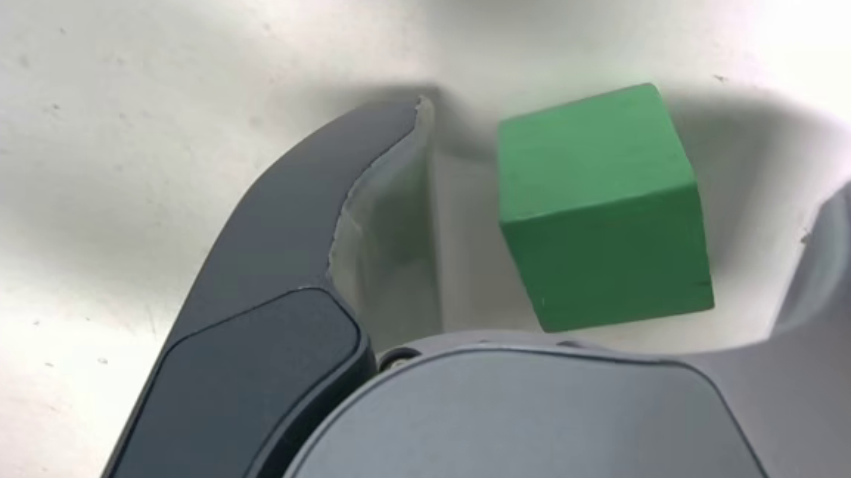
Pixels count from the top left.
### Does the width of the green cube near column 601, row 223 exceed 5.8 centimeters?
No

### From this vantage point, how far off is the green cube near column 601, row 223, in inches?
4.5 inches

